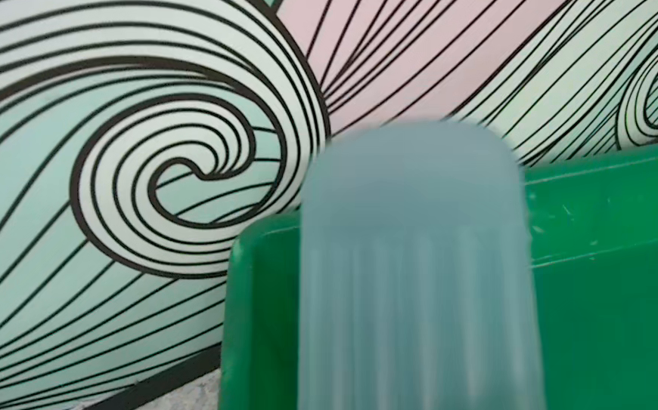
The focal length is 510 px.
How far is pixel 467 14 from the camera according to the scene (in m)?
0.250

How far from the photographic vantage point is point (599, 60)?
29.2 cm

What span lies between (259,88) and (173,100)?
3.5cm

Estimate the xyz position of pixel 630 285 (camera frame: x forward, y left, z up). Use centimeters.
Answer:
(25.2, -16.6, -4.3)

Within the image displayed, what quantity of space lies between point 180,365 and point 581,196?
23.6 cm

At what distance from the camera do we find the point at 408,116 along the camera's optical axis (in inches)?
10.72

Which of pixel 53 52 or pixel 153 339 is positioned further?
pixel 153 339

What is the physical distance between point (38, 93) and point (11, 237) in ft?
0.208

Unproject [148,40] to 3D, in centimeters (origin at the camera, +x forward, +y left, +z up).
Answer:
(22.1, 6.7, 6.1)

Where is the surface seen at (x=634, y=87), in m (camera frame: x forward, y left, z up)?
(0.315, -0.211, 0.076)

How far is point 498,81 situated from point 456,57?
0.111 feet

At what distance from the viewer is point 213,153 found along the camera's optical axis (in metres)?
0.255

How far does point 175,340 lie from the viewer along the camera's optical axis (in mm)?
304

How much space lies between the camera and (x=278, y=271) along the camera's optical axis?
0.826 ft

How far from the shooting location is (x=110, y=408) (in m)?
0.293

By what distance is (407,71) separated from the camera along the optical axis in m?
0.259

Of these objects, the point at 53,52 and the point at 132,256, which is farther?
the point at 132,256

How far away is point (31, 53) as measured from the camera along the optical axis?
0.703 ft

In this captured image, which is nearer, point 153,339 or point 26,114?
point 26,114

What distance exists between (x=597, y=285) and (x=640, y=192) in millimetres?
53

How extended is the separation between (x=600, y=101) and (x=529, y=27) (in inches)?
3.52
